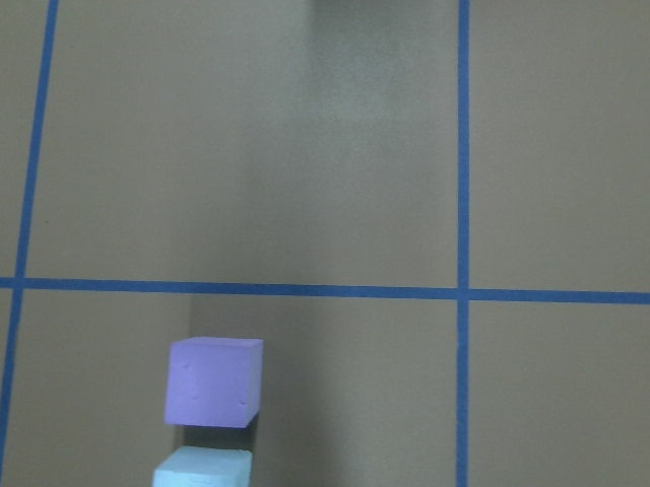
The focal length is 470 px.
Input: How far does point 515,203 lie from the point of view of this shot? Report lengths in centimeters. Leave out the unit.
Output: 42.2
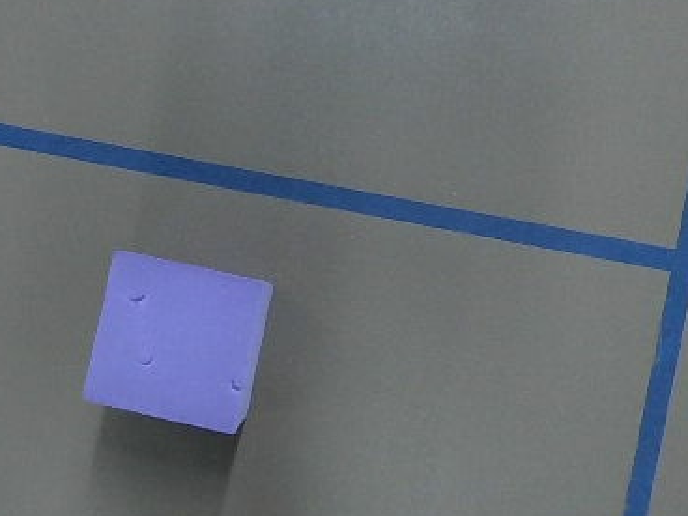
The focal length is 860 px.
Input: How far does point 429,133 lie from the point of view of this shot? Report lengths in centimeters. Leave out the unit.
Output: 39.6
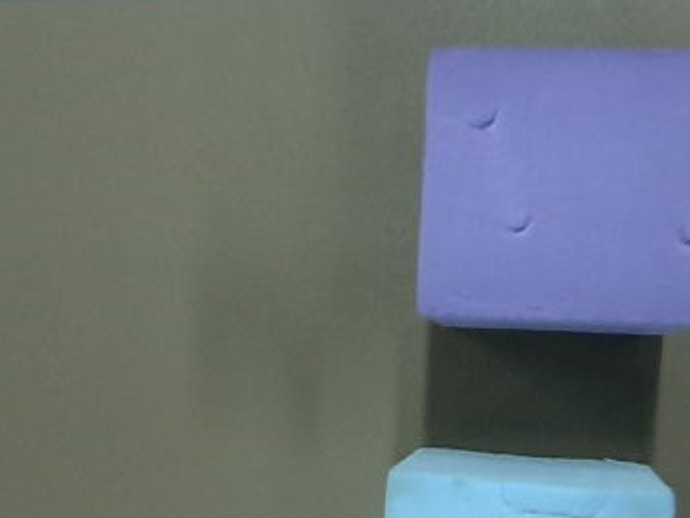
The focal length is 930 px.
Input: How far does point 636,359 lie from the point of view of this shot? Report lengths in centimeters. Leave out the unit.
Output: 27.5
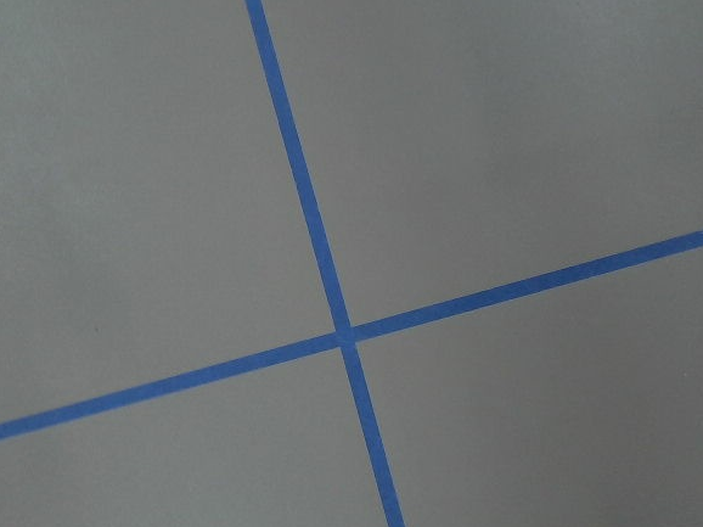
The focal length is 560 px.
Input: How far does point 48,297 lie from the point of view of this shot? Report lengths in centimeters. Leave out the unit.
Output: 37.2
